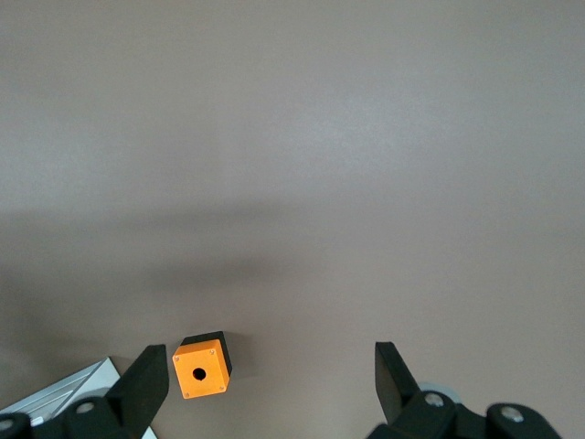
far object the point at (47, 410) vs the point at (88, 259) = the point at (88, 259)
lens-to-point at (81, 178) distance = 0.578m
range to the point at (244, 135) = 0.566m
